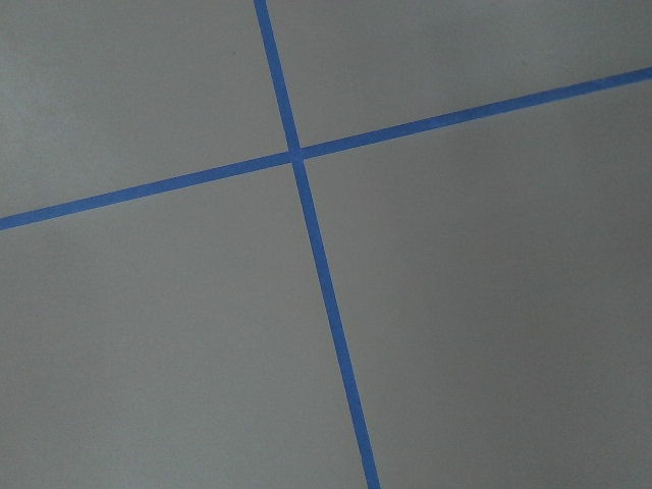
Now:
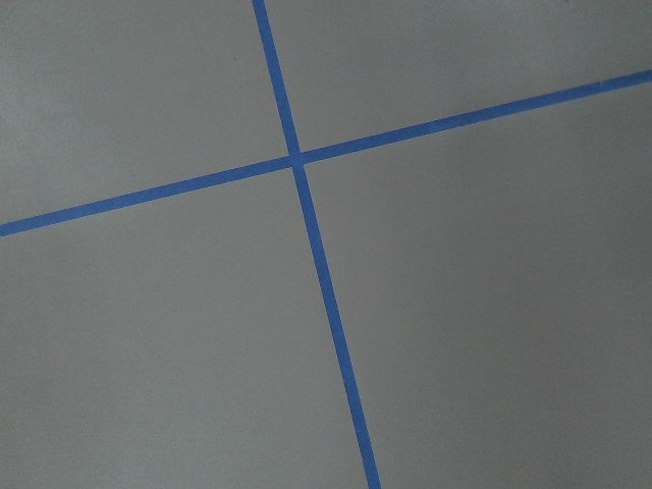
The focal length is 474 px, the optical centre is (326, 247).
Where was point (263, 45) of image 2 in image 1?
[263, 39]
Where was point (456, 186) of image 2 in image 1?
[457, 183]
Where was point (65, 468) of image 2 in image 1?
[62, 464]
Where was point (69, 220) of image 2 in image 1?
[67, 215]
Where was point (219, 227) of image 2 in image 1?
[218, 223]
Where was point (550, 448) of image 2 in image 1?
[549, 446]
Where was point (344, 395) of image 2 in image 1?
[343, 392]
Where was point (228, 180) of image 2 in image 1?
[227, 176]
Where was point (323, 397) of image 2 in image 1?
[322, 394]
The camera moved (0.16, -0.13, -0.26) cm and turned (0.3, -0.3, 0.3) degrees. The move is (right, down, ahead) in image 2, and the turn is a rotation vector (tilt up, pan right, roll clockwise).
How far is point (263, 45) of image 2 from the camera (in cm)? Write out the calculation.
Same point in image 1: (263, 39)
Lens distortion: small
Corrected for the turn = (263, 39) rotated by (-0.3, 0.3, -0.3) degrees = (265, 42)
Disparity in y = 42 - 45 = -3 px, too small to triangulate
Depth by eye ≈ 40.5 cm
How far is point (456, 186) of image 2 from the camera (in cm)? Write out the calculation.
Same point in image 1: (457, 183)
Lens distortion: small
Corrected for the turn = (457, 183) rotated by (-0.3, 0.3, -0.3) degrees = (459, 185)
Disparity in x = 459 - 456 = 3 px, too small to triangulate
Depth by eye ≈ 39.9 cm
